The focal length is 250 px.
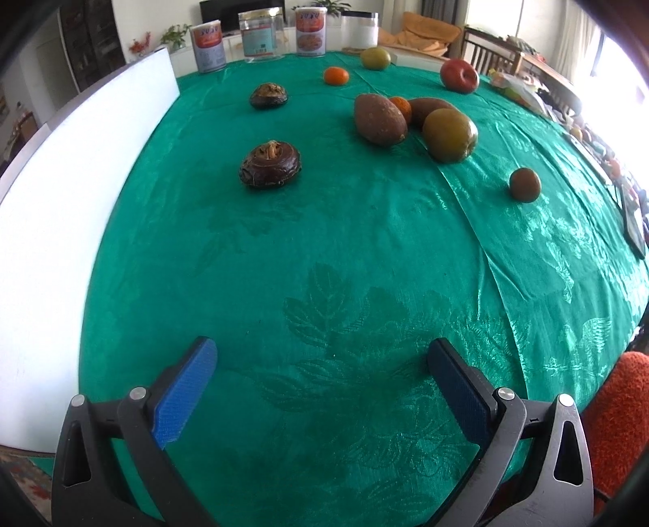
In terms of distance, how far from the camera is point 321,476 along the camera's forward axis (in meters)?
0.082

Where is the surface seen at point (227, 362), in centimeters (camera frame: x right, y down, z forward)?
(-4.5, 4.5, 10.8)

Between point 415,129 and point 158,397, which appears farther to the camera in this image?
point 415,129

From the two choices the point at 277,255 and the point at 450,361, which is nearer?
the point at 450,361

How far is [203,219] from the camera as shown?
15.3 cm

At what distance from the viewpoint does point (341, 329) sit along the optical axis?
0.117 metres

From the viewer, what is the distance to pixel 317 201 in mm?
158

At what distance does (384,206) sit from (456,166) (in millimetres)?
95

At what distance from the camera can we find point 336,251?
139 mm

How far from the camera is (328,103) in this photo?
0.240 meters

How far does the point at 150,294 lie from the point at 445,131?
236 millimetres

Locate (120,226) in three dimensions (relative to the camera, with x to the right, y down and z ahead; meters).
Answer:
(-0.163, -0.034, 0.153)

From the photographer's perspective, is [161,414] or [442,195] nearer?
[161,414]

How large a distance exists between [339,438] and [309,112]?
27.3 centimetres

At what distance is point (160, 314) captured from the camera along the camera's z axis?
11.9cm

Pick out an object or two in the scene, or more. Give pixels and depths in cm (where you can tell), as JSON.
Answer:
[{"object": "brownish-green pear", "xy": [450, 135], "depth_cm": 15.6}, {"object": "white board", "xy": [61, 203]}, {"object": "green tablecloth", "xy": [325, 251], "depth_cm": 13.9}, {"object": "brown oval fruit", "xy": [379, 118], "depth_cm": 16.4}, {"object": "dark wrinkled fruit", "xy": [270, 164], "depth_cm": 14.9}, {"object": "red apple", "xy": [459, 76], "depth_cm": 26.7}]

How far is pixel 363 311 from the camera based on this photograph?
122 mm

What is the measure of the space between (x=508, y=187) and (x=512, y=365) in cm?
16.2
